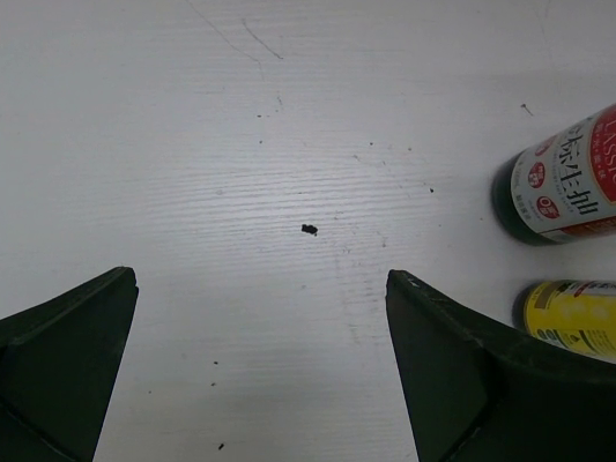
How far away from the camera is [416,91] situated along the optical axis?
31.6 centimetres

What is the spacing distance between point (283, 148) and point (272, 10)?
10.0cm

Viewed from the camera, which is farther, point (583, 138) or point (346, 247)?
point (346, 247)

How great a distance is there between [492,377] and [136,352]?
0.237m

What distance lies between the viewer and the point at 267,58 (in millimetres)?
306

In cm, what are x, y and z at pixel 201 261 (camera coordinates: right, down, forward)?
(-6.7, 1.9, 28.0)

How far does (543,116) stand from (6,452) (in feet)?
1.151

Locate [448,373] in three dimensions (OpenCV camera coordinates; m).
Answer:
(0.030, 0.030, 0.099)

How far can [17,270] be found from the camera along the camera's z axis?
26.5 centimetres

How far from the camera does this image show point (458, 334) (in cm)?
9.4

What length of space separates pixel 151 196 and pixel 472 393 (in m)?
0.240

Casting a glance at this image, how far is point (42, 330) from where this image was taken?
0.089 metres

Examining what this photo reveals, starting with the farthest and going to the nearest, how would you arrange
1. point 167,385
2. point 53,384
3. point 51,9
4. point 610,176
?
1. point 51,9
2. point 167,385
3. point 610,176
4. point 53,384

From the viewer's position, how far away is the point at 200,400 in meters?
0.269

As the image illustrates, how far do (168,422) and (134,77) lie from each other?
0.722ft

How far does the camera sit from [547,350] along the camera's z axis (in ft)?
0.279

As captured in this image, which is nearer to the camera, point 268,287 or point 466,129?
point 268,287

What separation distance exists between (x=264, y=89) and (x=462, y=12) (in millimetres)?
155

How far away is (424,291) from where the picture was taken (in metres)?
0.122

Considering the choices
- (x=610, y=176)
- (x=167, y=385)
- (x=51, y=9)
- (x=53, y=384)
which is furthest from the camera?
(x=51, y=9)

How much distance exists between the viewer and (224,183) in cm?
29.0

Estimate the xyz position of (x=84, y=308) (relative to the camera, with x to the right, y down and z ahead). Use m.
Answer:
(-0.055, 0.019, 0.109)
